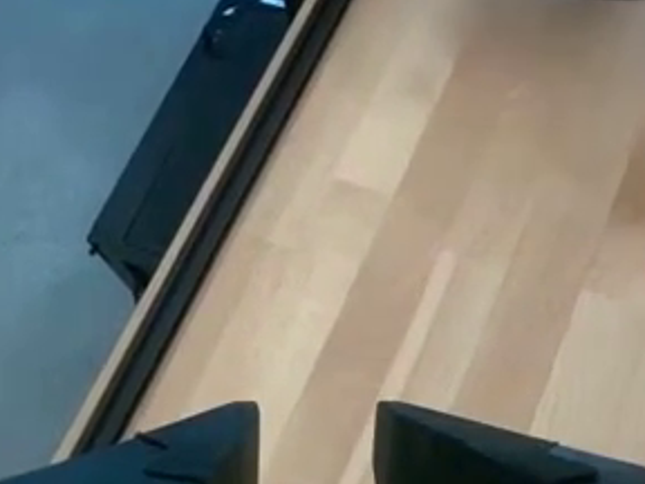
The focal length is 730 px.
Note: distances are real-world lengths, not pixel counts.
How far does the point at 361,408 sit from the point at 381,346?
4.6 cm

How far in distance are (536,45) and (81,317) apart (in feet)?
4.362

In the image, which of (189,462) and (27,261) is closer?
(189,462)

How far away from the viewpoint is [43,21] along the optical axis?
2104 mm

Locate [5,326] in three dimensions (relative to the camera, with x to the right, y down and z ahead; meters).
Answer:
(-0.757, 0.199, 1.657)

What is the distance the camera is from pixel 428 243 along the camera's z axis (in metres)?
0.526

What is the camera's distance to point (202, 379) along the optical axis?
0.491m

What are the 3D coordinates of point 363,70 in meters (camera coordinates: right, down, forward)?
(0.031, -0.135, 0.600)

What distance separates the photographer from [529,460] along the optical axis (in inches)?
2.96

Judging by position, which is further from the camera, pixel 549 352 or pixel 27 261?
pixel 27 261

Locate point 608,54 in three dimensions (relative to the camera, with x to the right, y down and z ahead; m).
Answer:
(0.214, -0.140, 0.586)

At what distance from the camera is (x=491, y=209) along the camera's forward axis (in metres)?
0.534

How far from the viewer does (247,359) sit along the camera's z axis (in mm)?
496

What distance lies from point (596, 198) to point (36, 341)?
1.422 m

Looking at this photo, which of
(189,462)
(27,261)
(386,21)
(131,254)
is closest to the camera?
(189,462)

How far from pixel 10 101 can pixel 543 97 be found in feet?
5.791

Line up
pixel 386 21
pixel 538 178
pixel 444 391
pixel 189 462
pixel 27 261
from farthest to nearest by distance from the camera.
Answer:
pixel 27 261
pixel 386 21
pixel 538 178
pixel 444 391
pixel 189 462

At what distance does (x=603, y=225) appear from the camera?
1.713 feet

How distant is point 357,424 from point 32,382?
4.366 ft

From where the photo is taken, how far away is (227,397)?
19.07 inches

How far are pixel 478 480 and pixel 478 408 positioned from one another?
1.340 ft

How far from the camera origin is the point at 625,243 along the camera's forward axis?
515 millimetres
